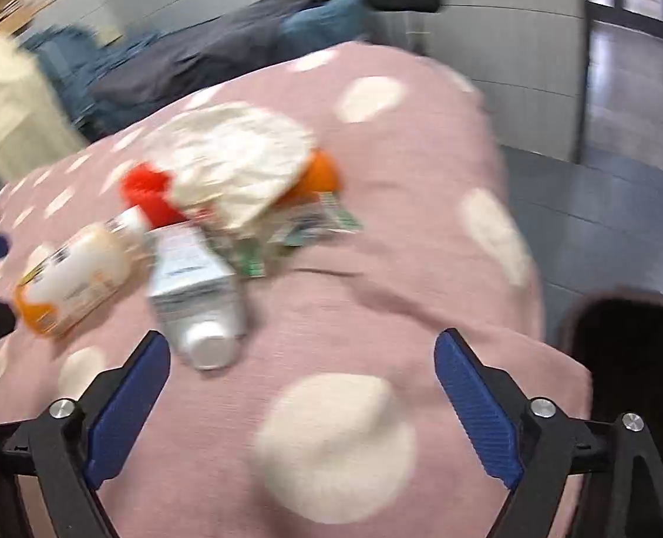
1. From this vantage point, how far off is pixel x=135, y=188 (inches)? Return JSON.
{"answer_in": 11.7}
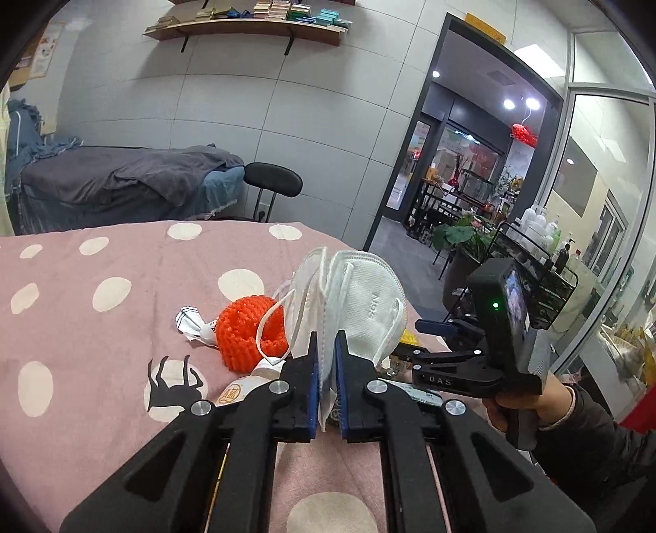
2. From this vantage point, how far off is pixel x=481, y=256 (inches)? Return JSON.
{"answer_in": 76.0}
